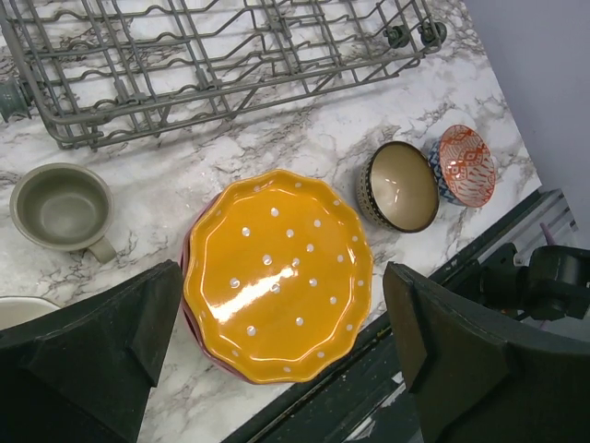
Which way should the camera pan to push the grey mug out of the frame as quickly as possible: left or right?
right
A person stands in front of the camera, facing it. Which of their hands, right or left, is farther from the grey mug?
left
